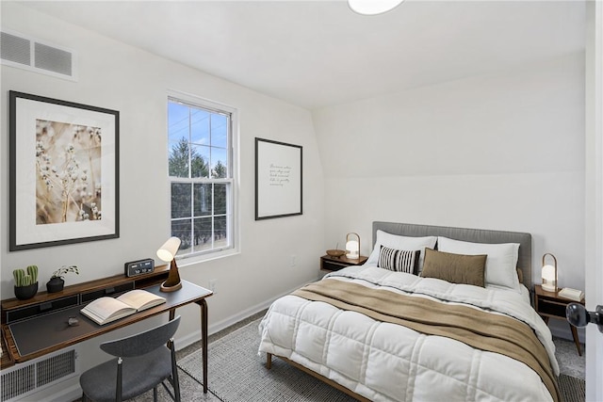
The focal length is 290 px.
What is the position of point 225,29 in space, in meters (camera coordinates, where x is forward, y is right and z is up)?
(2.05, -0.53, 1.21)

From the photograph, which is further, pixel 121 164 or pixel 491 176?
pixel 491 176

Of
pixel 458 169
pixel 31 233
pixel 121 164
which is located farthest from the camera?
pixel 458 169

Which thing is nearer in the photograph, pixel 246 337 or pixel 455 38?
pixel 455 38

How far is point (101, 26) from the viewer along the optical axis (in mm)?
2047

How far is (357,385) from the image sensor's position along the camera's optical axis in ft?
6.10

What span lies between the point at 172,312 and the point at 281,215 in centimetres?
170

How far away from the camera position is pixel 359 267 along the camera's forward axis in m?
3.24

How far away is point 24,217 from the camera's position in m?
1.82

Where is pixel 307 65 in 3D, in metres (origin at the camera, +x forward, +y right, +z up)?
(2.62, 0.06, 1.22)

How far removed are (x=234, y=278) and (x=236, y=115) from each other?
176 cm

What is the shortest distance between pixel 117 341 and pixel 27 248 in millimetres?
1023

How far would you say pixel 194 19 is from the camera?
1934 millimetres

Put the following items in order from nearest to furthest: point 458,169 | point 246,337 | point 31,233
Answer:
point 31,233 < point 246,337 < point 458,169

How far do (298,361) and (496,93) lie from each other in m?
3.00

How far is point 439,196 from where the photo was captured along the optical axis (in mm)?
3570

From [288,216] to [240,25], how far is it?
231 centimetres

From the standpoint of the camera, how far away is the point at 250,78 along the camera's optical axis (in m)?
2.95

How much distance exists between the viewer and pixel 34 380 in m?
1.87

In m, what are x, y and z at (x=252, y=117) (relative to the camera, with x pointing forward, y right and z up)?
(3.31, -0.55, 0.95)

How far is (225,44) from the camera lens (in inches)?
89.2

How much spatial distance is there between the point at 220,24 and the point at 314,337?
2277 mm

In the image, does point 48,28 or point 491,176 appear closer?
point 48,28
